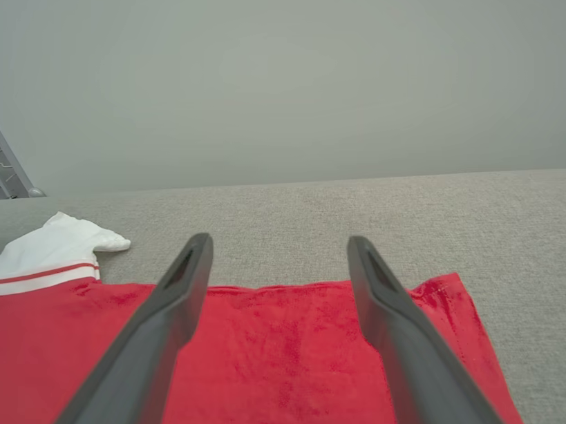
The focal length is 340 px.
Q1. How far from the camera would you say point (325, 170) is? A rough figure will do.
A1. 56 centimetres or so.

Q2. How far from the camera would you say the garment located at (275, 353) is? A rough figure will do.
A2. 19 centimetres or so.

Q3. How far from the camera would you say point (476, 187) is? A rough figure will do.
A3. 32 centimetres or so.

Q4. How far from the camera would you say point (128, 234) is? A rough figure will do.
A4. 31 centimetres or so.

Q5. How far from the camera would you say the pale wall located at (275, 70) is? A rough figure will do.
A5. 48 centimetres or so.

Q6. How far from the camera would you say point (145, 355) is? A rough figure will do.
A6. 7 centimetres or so.

